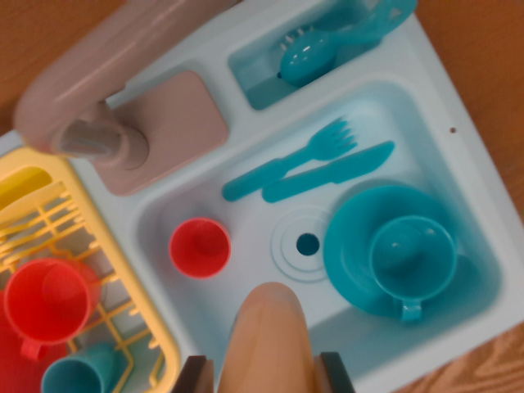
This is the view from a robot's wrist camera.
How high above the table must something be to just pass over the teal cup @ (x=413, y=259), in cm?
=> 9.4
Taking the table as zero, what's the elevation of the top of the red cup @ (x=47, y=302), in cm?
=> 10.4
